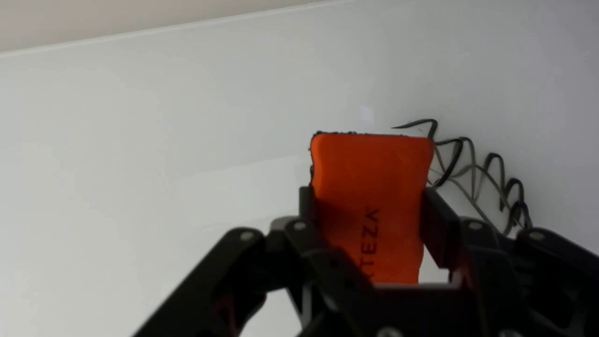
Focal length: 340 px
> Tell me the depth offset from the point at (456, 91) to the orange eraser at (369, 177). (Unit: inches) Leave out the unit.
-6.2
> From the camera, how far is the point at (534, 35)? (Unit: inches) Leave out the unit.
12.4
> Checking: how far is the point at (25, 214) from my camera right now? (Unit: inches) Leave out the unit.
11.7
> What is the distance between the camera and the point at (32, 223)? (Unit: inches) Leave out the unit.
11.7
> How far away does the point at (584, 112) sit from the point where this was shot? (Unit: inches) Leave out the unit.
11.8
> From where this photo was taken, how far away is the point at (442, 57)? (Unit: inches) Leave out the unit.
12.4
